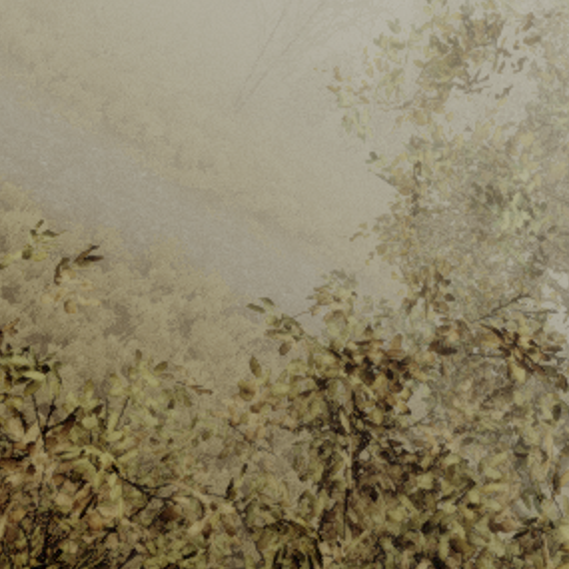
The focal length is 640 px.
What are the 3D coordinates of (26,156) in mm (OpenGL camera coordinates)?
(-4526, 2425, -12334)

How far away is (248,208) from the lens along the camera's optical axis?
16304mm

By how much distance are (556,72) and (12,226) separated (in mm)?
8293

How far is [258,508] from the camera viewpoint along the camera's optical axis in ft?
11.5

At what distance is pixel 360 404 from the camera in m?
4.15

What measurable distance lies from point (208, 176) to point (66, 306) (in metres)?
12.6

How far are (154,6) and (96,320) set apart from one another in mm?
14111

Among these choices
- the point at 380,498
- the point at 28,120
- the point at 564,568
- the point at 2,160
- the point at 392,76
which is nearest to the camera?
the point at 564,568

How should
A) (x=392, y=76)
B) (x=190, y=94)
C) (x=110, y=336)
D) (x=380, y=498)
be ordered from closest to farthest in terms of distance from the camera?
(x=380, y=498) < (x=392, y=76) < (x=110, y=336) < (x=190, y=94)

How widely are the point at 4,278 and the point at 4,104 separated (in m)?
4.75

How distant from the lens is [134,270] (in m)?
12.0

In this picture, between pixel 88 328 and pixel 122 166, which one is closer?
pixel 88 328

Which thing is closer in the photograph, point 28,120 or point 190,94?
point 28,120

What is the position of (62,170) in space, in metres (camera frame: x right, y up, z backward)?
(-4.03, 2.25, -12.71)

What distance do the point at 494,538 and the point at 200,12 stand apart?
24.8m

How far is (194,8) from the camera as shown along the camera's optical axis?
23.4 meters

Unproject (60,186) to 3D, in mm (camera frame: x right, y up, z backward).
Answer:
(-3929, 1890, -12356)

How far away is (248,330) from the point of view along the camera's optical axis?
1265 centimetres

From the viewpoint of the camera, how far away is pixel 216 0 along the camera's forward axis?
26434mm

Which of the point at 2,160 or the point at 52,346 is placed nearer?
the point at 52,346

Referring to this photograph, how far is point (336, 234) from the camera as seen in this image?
18.1 m

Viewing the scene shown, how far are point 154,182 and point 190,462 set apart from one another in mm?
10622

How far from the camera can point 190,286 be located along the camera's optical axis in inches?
476
